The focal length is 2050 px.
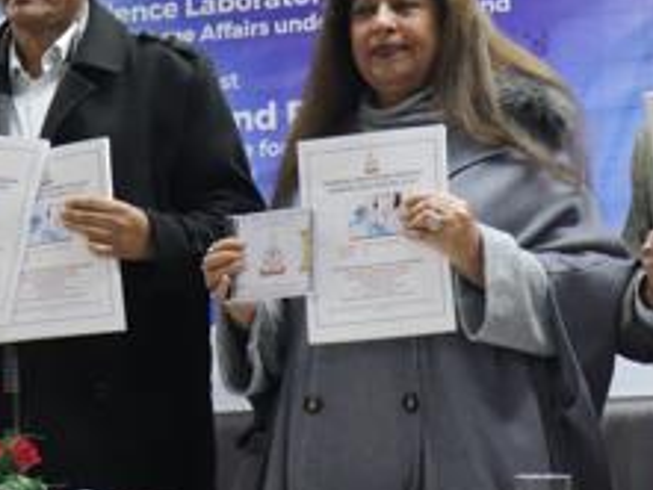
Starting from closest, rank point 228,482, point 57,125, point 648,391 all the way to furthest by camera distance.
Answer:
point 57,125 < point 228,482 < point 648,391

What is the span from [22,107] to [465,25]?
2.86ft

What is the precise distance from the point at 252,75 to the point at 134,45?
2.33 m

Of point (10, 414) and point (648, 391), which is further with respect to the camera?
point (648, 391)

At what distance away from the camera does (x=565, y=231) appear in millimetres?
3120

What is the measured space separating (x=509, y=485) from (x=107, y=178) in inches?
31.6

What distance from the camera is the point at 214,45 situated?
600 cm

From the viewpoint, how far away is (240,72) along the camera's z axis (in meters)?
5.96

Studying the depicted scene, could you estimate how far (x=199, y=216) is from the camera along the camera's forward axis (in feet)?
11.3

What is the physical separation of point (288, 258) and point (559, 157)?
49cm

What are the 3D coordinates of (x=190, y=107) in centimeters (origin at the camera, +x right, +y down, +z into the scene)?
(-24, -24, 359)

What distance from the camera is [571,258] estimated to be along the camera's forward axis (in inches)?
122

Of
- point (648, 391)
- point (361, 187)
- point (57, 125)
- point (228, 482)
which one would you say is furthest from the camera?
point (648, 391)

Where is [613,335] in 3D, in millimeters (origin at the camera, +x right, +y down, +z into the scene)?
(428, 135, 3137)

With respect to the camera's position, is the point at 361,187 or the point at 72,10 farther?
the point at 72,10

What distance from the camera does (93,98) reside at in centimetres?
355

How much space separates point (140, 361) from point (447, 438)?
2.37 ft

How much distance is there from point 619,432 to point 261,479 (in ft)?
4.09

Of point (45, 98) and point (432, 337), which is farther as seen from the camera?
point (45, 98)

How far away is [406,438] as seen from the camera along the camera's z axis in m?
3.01

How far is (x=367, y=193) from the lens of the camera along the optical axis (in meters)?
2.98

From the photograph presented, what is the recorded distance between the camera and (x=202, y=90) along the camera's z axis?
3604mm

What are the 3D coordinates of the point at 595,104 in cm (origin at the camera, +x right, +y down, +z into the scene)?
(72, -38, 560)
